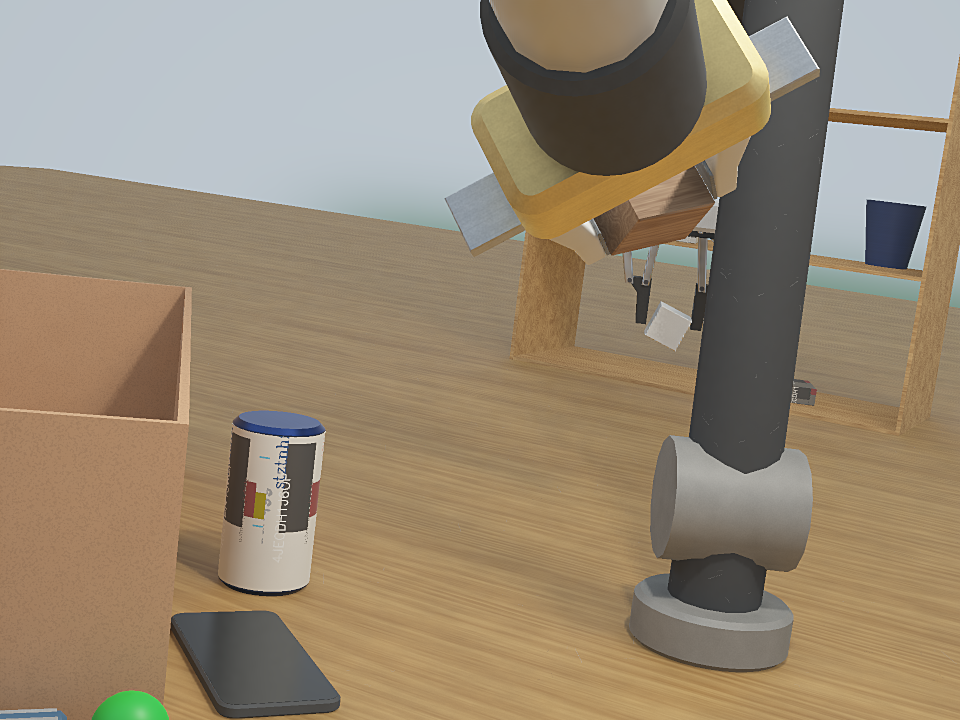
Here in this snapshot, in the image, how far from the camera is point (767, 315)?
0.921m

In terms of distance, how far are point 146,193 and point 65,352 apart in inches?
181.92

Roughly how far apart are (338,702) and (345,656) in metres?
0.086

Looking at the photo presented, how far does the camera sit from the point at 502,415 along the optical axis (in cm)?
175.1

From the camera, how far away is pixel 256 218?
4.990 metres

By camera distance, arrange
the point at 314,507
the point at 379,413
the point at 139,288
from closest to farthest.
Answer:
the point at 314,507
the point at 139,288
the point at 379,413

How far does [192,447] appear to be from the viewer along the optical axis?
137.5 centimetres

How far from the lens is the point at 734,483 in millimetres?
924

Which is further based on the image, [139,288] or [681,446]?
[139,288]

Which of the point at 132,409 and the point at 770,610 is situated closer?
the point at 770,610

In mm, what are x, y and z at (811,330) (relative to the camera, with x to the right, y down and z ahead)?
(819, -73, 3361)

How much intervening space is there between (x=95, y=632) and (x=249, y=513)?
0.245m

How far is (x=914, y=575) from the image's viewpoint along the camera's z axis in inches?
48.35

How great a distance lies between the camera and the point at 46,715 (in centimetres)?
68.6

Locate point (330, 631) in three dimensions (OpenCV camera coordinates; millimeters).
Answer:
(-100, 182, 910)

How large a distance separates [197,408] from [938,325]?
46.04 inches

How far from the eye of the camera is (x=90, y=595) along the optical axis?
70.8 cm
